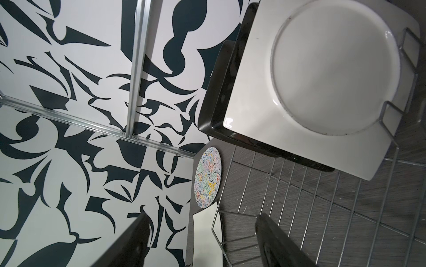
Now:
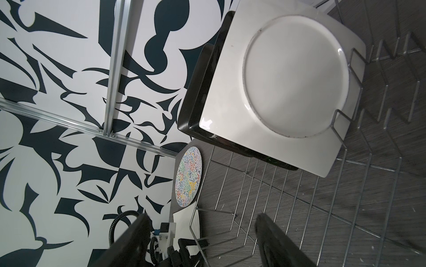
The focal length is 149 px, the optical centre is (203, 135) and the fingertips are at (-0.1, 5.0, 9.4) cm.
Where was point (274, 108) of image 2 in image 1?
[307, 103]
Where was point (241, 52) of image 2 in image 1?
[269, 44]
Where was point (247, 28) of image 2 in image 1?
[273, 17]
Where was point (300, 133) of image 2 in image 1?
[339, 130]
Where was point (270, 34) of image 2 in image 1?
[301, 21]
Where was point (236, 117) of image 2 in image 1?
[261, 114]
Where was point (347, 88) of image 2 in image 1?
[397, 75]
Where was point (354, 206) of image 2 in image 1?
[412, 214]
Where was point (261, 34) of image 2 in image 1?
[291, 22]
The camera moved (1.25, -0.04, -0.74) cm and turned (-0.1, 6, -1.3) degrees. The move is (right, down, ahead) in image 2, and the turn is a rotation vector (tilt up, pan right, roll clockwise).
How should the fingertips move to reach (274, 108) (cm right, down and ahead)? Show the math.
Same point in image 1: (307, 103)
Lens distortion: small
With the camera's turn undone = (307, 103) rotated by (0.1, -6, 1.3) degrees = (286, 107)
Parallax in x = 286 - 274 = 12 px
Pixels from centre = 286 - 203 = 83 px
Depth = (focal length * move right - pixels from centre * move ahead) / parallax = (149 * 1.25 - 83 * (-0.74)) / 12 = (186.25 - (-61.42)) / 12 = 247.67 / 12 = 20.6 cm
Right of the camera: about 9.8 cm
Down from the camera: about -3.4 cm
Offset = (right, down, depth) - fingertips = (9.8, -3.4, 20.6) - (-0.1, 5.0, 9.4) = (9.9, -8.4, 11.2) cm
Between the fingers? no
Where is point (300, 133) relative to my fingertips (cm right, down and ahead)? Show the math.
Same point in image 1: (339, 130)
Lens distortion: small
With the camera's turn undone = (339, 130) rotated by (0.1, -6, 1.3) degrees = (313, 133)
Parallax in x = 313 - 300 = 13 px
Pixels from centre = 313 - 203 = 110 px
Depth = (focal length * move right - pixels from centre * move ahead) / parallax = (149 * 1.25 - 110 * (-0.74)) / 13 = (186.25 - (-81.4)) / 13 = 267.65 / 13 = 20.6 cm
Right of the camera = (x - centre x) * depth / focal length = (300 - 203) * 20.6 / 149 = 13.4 cm
Down from the camera = (y - centre y) * depth / focal length = (133 - 135) * 20.6 / 149 = -0.3 cm
Offset = (right, down, depth) - fingertips = (13.4, -0.3, 20.6) - (-0.1, 5.0, 9.4) = (13.5, -5.3, 11.2) cm
Between the fingers? no
